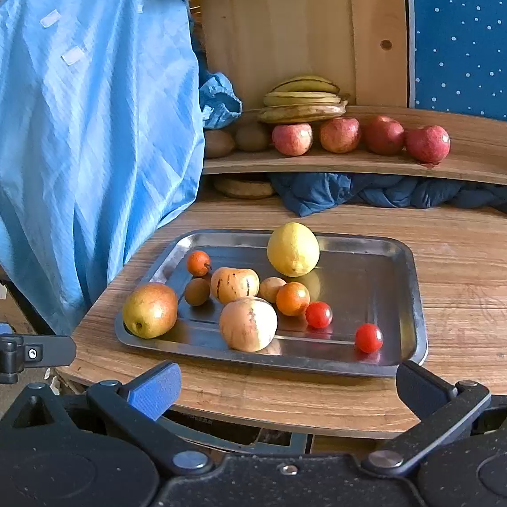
closer to camera (the dark blue cloth at (310,192) vs the metal tray): the metal tray
object width the lemon: 5.5 cm
the cherry tomato at (370,339) width estimate: 2.5 cm
viewer distance to the lemon: 34.5 cm
the cherry tomato at (370,339) distance from lens: 27.6 cm
